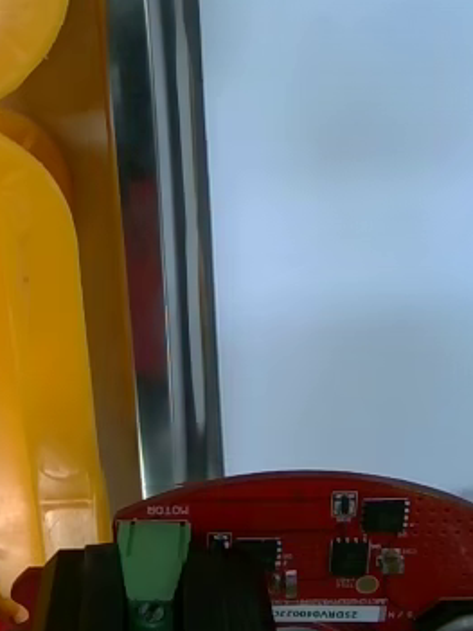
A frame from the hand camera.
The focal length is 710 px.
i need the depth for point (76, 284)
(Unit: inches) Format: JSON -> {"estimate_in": 6}
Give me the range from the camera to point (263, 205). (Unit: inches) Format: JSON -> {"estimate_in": 8}
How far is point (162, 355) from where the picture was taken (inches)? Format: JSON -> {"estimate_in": 8}
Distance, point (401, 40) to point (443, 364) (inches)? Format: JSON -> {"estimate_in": 4}
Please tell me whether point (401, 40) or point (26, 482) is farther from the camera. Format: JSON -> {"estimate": "point (26, 482)"}
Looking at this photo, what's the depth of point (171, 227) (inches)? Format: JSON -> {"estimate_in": 8}
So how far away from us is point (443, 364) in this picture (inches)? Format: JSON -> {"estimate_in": 10}
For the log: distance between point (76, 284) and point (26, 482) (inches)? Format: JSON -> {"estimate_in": 5}
